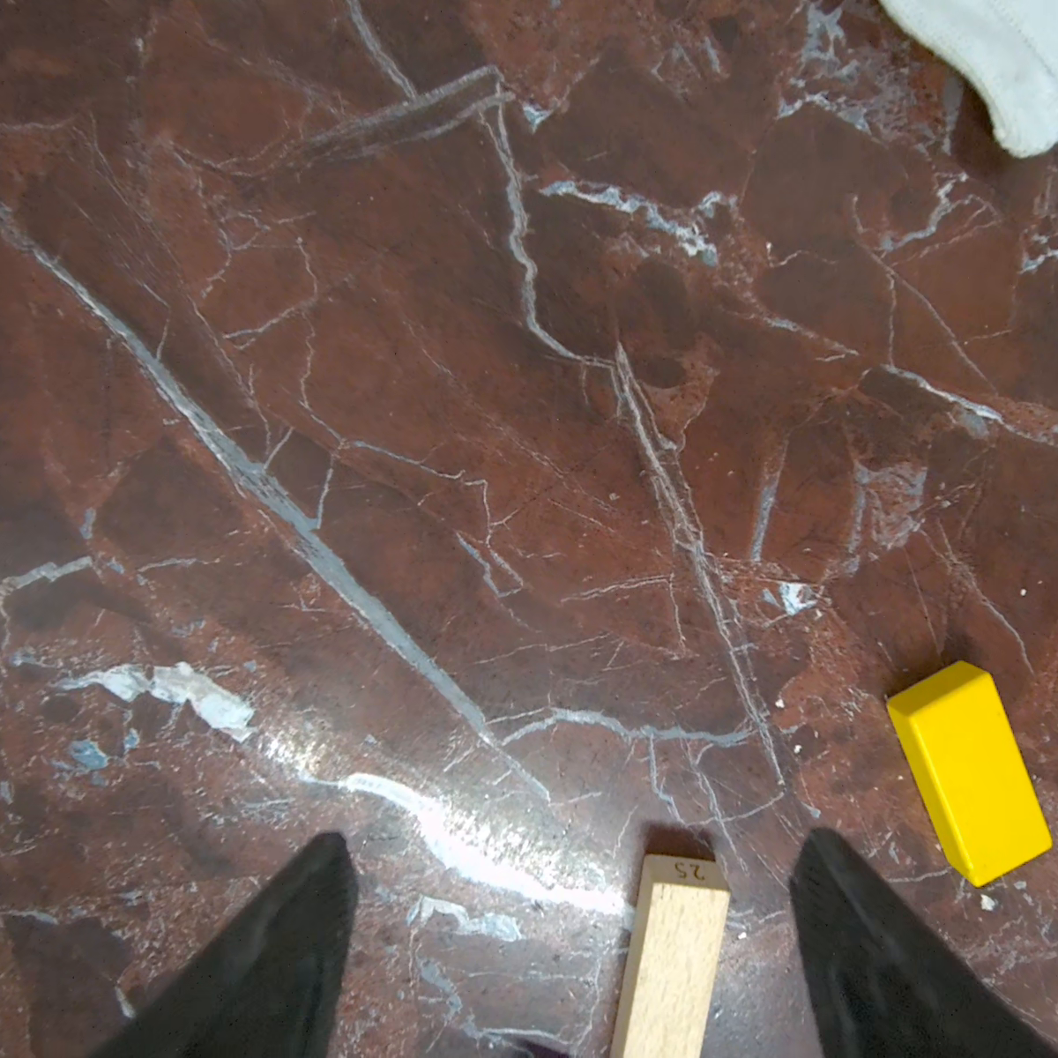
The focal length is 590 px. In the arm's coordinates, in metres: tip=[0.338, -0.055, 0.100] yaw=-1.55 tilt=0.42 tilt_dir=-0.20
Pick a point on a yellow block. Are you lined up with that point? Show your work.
Yellow block: pixel (945, 714)
Where the gripper would land: (548, 679)
Offset right in the image ≈ 0.122 m
Offset up in the image ≈ -0.010 m
Image right, in the arm's axes = (cos(yaw), sin(yaw)) = (cos(-1.55), sin(-1.55)) = (0.021, -1.000)
Image up, in the arm's axes = (-sin(yaw), cos(yaw)) = (1.000, 0.021)
Move = offset right × image right + offset up × image up = 0.122 × (0.021, -1.000) + (-0.010) × (1.000, 0.021) = (-0.007, -0.122) m
Goal = tip + move = (0.338, -0.055) + (-0.007, -0.122) = (0.331, -0.177) m
Distance to move = √((-0.007)² + (-0.122)²) = 0.122 m
Lined up (within 0.02 m)? 0.122 ≥ 0.02, so no
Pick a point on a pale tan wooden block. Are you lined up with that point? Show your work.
Pale tan wooden block: pixel (681, 894)
Where the gripper would land: (548, 679)
Offset right in the image ≈ 0.040 m
Offset up in the image ≈ -0.060 m
Image right, in the arm's axes = (cos(yaw), sin(yaw)) = (cos(-1.55), sin(-1.55)) = (0.021, -1.000)
Image up, in the arm's axes = (-sin(yaw), cos(yaw)) = (1.000, 0.021)
Move = offset right × image right + offset up × image up = 0.040 × (0.021, -1.000) + (-0.060) × (1.000, 0.021) = (-0.059, -0.041) m
Goal = tip + move = (0.338, -0.055) + (-0.059, -0.041) = (0.279, -0.096) m
Distance to move = √((-0.059)² + (-0.041)²) = 0.072 m
Lined up (within 0.02 m)? 0.072 ≥ 0.02, so no
